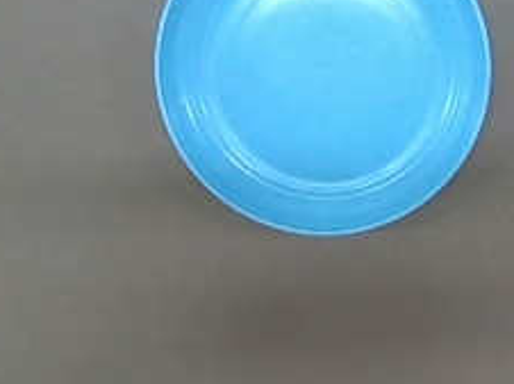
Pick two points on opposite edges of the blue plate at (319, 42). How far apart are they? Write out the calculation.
Physical span ≈ 19.6 cm
Opposite edges: (158, 68), (490, 68)
Apparent span = 490 − 158 = 332 px
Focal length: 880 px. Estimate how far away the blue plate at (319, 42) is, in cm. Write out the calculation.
Distance = focal length × physical span ÷ apparent span = 880 × 19.6 ÷ 332 = 52.0 cm
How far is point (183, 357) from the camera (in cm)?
58.2
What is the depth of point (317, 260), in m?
0.57
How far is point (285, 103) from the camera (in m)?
0.54
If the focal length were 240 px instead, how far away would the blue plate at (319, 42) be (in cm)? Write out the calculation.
Distance = focal length × physical span ÷ apparent span = 240 × 19.6 ÷ 332 = 14.2 cm
